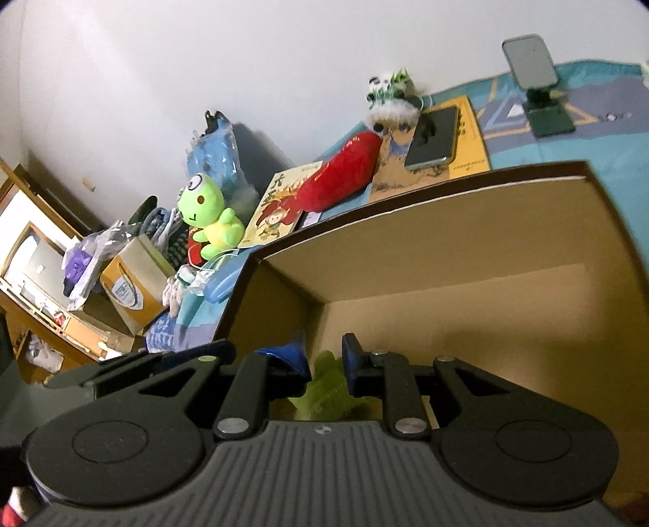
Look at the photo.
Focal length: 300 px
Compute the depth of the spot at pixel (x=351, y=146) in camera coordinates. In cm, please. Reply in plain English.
The spot at pixel (x=351, y=146) appears at a camera distance of 47.8 centimeters.
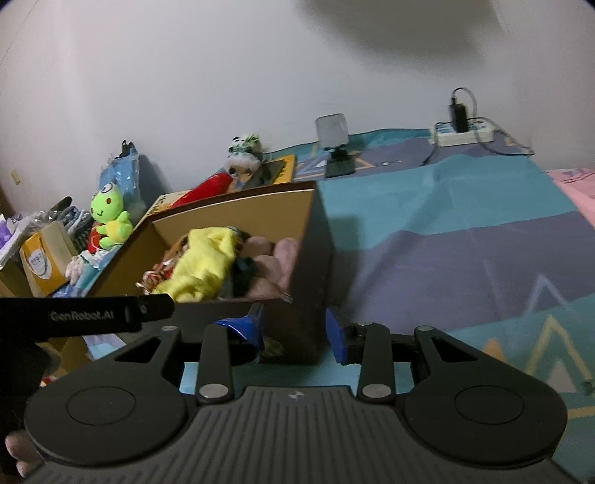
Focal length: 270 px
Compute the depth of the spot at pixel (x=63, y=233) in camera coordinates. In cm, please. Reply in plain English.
The spot at pixel (x=63, y=233) appears at a camera distance of 63.5 centimeters.
